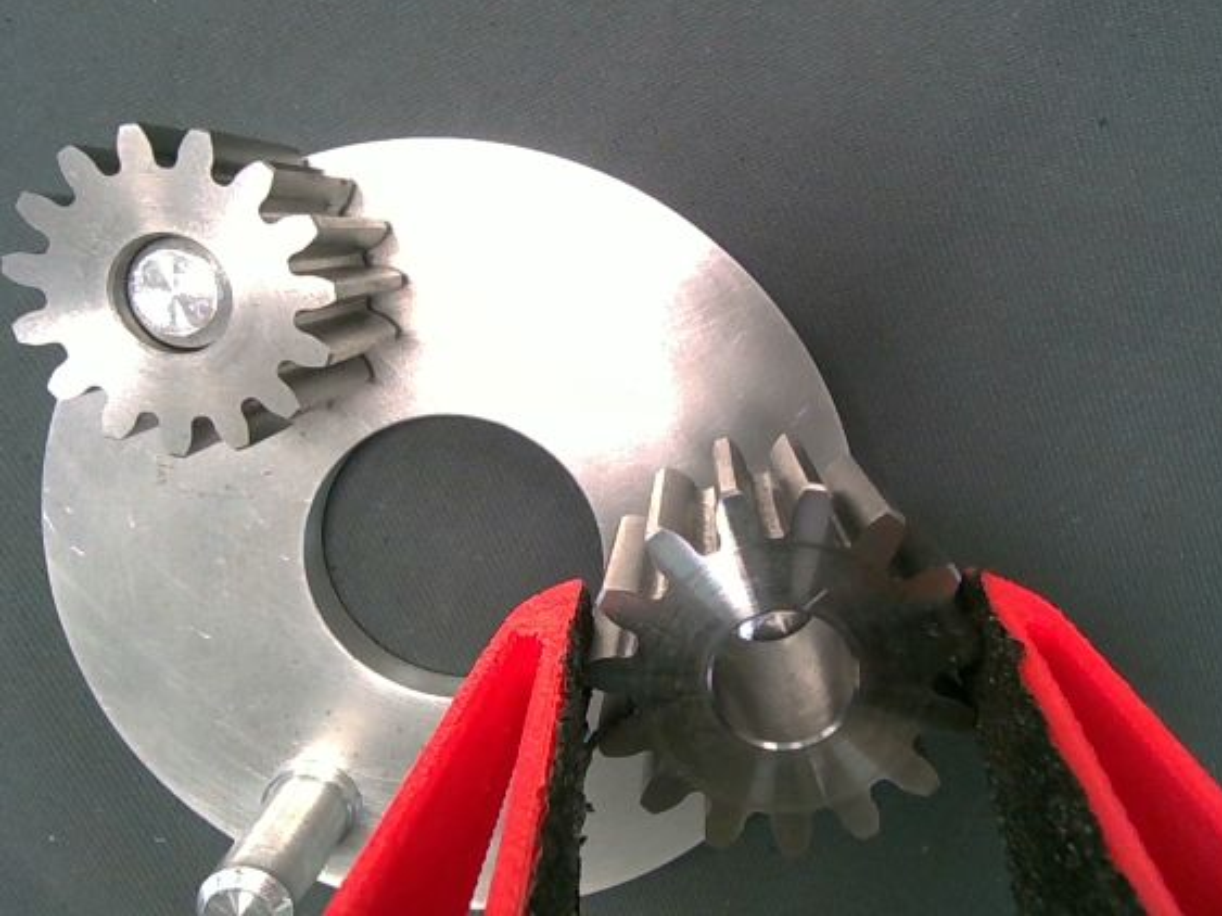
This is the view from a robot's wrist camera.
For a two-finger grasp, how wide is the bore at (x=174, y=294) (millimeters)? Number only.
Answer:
12
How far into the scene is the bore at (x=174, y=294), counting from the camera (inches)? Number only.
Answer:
4.1
